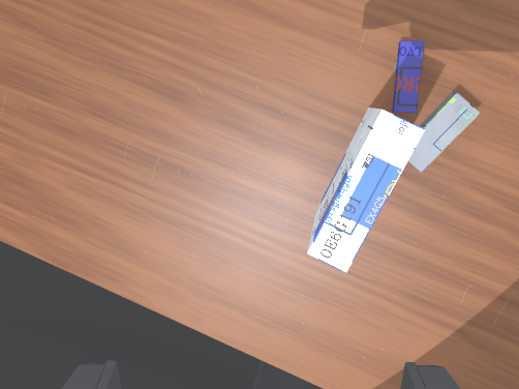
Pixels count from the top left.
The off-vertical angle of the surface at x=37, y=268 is 0°.
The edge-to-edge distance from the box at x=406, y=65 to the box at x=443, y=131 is 1 centimetre.
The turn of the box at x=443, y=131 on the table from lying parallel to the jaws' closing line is 49°.
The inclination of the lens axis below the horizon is 76°.
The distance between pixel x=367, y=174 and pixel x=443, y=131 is 14 centimetres.
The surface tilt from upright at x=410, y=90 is 90°.
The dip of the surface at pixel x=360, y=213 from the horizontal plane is 0°.
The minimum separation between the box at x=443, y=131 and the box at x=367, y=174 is 1 centimetre.
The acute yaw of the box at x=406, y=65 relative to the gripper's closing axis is 87°.
